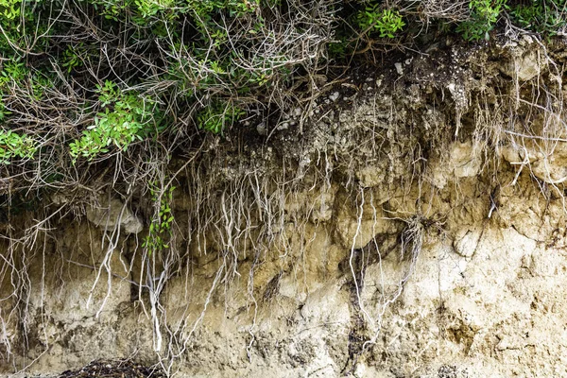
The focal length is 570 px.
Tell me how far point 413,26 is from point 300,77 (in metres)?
0.57

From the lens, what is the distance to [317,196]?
3033 mm

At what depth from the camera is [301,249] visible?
312 centimetres

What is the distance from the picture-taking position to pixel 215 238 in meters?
3.19

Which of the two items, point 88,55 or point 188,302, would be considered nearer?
point 88,55

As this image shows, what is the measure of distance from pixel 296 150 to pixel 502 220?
1.16 metres

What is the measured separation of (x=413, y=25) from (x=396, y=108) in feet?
1.26

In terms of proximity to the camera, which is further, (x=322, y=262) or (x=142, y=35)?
(x=322, y=262)

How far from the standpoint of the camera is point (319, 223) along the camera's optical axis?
123 inches

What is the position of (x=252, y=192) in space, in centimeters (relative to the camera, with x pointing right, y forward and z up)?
(-16, 302, -2)

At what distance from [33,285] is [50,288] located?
0.10 metres

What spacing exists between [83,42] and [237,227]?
1.19 meters

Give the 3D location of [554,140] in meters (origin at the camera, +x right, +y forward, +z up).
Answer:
(1.36, 2.85, 0.24)

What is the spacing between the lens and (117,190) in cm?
310

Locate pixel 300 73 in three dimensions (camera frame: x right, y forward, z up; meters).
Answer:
(0.08, 2.73, 0.56)

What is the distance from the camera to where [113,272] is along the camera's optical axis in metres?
3.37

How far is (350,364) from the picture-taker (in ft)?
9.82

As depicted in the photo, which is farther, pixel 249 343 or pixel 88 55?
pixel 249 343

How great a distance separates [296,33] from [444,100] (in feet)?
2.58

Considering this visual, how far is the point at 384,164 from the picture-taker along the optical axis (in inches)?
114

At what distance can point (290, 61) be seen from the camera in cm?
237
